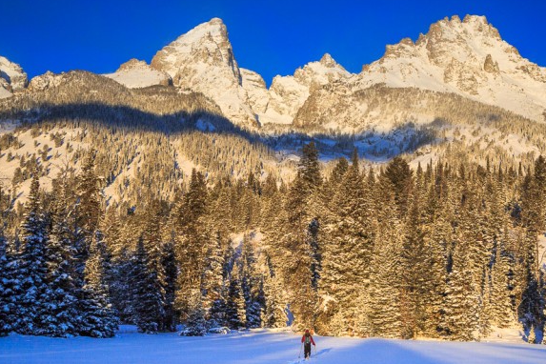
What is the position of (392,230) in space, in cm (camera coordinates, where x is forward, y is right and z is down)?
(5849, 1448, 585)

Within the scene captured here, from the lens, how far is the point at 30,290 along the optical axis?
28900mm

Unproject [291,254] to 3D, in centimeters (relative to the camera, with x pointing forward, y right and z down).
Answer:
(4440, 167, 668)

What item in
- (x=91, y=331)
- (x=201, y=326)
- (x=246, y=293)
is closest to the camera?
(x=91, y=331)

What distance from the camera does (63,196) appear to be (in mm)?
43077

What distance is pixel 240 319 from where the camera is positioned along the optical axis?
58151 millimetres

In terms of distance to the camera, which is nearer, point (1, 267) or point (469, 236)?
point (1, 267)

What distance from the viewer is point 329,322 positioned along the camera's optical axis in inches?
1744

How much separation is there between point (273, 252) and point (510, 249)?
1596 inches

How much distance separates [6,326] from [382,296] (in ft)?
107

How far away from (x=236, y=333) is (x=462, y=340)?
71.7 ft

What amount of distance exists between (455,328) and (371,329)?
8472mm

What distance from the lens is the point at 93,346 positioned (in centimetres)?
2641

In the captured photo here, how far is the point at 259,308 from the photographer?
2680 inches

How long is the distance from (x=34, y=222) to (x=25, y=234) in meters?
1.16

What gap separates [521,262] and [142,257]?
6057 cm

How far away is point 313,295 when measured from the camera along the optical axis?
143 feet

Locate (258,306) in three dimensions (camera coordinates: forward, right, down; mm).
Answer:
(68210, -1986, 17472)

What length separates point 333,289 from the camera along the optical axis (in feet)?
140

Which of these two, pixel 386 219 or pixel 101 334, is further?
pixel 386 219

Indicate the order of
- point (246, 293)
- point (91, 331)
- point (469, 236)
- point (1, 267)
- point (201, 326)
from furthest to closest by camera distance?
point (246, 293) > point (469, 236) > point (201, 326) > point (91, 331) > point (1, 267)

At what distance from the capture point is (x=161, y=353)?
23677mm

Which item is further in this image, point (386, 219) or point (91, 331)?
point (386, 219)
